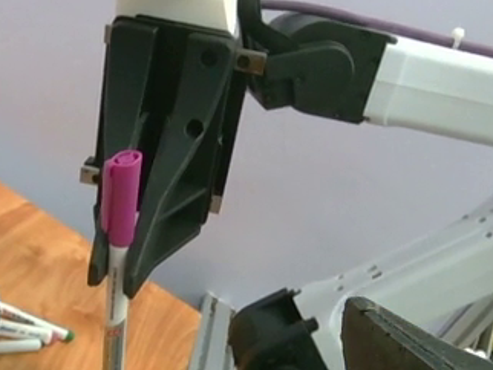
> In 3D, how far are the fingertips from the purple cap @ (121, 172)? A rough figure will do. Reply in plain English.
The purple cap @ (121, 172) is located 4 inches from the end effector's fingertips.
